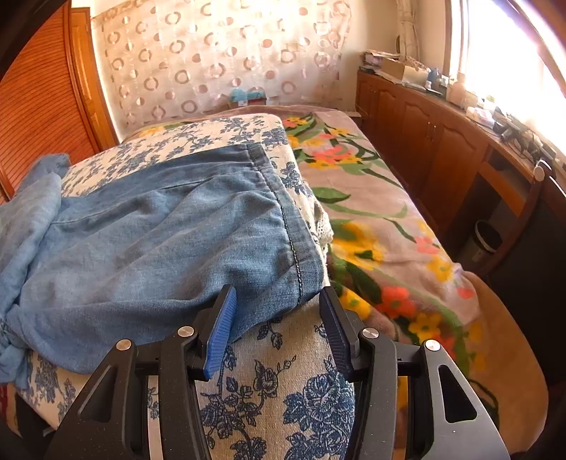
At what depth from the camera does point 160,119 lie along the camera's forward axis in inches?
65.93

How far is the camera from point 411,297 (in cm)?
36.2

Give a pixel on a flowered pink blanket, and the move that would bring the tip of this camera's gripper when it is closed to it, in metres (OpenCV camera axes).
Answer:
(382, 230), offset (0.259, -0.047, 0.364)

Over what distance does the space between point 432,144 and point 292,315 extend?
1.283m

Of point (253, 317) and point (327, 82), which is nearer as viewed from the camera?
point (253, 317)

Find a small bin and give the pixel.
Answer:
(486, 241)

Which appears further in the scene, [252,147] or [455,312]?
[455,312]

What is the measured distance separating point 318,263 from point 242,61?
6.586 feet

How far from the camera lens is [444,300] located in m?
0.341

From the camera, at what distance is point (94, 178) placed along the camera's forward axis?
0.264 m

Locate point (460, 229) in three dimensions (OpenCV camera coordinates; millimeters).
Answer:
(1015, -27, 885)

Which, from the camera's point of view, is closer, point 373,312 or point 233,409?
point 233,409

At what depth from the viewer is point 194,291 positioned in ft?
0.371

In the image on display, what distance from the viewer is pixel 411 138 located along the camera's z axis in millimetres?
1085

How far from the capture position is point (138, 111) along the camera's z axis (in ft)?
5.102

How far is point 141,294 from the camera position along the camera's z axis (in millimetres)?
116

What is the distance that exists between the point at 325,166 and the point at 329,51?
1500 millimetres

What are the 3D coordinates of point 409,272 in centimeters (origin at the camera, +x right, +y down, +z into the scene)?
(28.7, 8.3, 40.5)

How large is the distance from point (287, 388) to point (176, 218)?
0.143m
